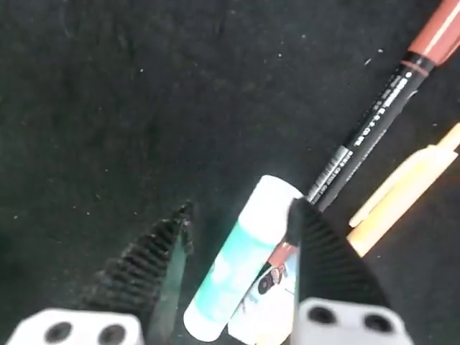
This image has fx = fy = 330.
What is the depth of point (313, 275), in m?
0.092
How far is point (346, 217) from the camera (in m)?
0.145
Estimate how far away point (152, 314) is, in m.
0.081
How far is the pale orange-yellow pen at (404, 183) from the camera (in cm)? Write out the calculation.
Physical span ≈ 1.5 cm
Opposite edges: (392, 173), (419, 197)
Span in the image = √((419 − 392)² + (197 − 173)²) = 36 px
Distance = focal length × physical span ÷ span in the image = 330 × 1.5 ÷ 36 = 13.8 cm
